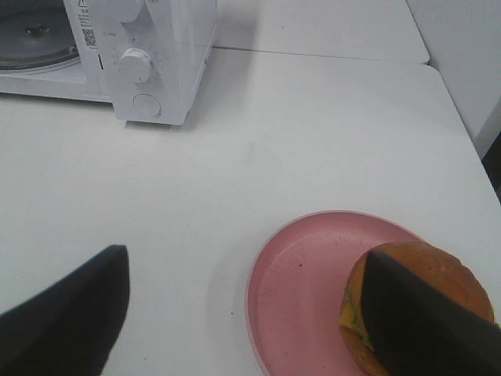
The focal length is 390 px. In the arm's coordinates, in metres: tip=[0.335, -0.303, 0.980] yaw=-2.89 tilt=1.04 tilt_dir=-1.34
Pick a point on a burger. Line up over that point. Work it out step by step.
Burger: at (440, 271)
Where the gripper would land: below the picture
Offset right in the picture ~ 0.145 m
Offset up in the picture ~ 0.070 m
Picture right, in the arm's axes = (cos(yaw), sin(yaw)) = (cos(-2.89), sin(-2.89)) = (-0.969, -0.249)
Picture up, in the arm's axes = (-sin(yaw), cos(yaw)) = (0.249, -0.969)
Move = offset right * picture right + offset up * picture up = 0.145 * (-0.969, -0.249) + 0.070 * (0.249, -0.969) = (-0.123, -0.104) m
New position = tip + move = (0.335, -0.303) + (-0.123, -0.104) = (0.212, -0.407) m
Length of the move = sqrt((-0.123)**2 + (-0.104)**2) = 0.161 m
Lined up already (within 0.02 m)? 0.161 >= 0.02, so no
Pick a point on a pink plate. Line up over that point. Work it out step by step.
Pink plate: at (302, 294)
Where the gripper would land: below the picture
Offset right in the picture ~ 0.063 m
Offset up in the picture ~ 0.092 m
Picture right, in the arm's axes = (cos(yaw), sin(yaw)) = (cos(-2.89), sin(-2.89)) = (-0.969, -0.249)
Picture up, in the arm's axes = (-sin(yaw), cos(yaw)) = (0.249, -0.969)
Move = offset right * picture right + offset up * picture up = 0.063 * (-0.969, -0.249) + 0.092 * (0.249, -0.969) = (-0.038, -0.105) m
New position = tip + move = (0.335, -0.303) + (-0.038, -0.105) = (0.297, -0.408) m
Length of the move = sqrt((-0.038)**2 + (-0.105)**2) = 0.112 m
Lined up already (within 0.02 m)? 0.112 >= 0.02, so no
